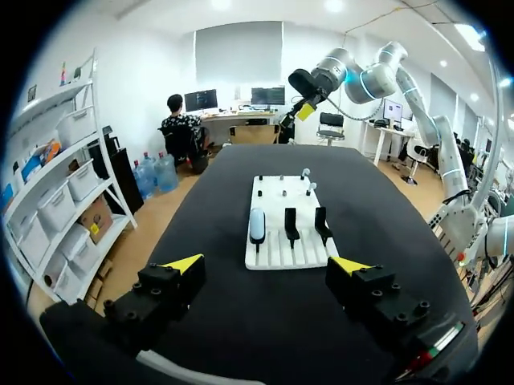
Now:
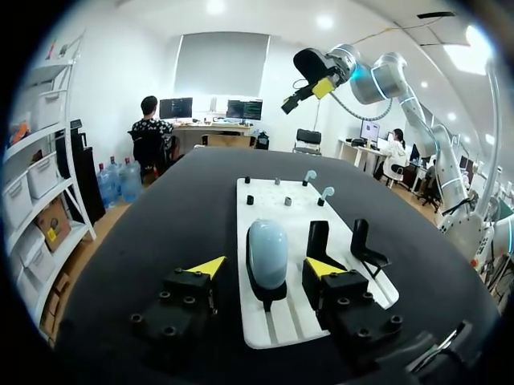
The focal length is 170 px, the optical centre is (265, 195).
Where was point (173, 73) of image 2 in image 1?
[193, 67]
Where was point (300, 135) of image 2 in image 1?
[323, 119]
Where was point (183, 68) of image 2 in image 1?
[202, 62]
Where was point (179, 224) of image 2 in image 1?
[216, 210]
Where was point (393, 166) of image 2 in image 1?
[416, 147]
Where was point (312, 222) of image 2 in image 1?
[286, 209]
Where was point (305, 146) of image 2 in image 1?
[329, 129]
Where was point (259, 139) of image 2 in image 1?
[283, 125]
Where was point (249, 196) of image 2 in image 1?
[259, 191]
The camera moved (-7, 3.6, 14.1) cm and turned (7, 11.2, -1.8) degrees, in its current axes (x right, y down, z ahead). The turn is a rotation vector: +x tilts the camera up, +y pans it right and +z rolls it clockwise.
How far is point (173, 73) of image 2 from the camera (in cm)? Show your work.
Same point in image 1: (193, 67)
Lens distortion: too large to triangulate
Depth by eye ≈ 197.4 cm
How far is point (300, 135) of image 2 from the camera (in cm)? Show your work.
Same point in image 1: (323, 119)
Lens distortion: too large to triangulate
Depth by eye ≈ 202.7 cm
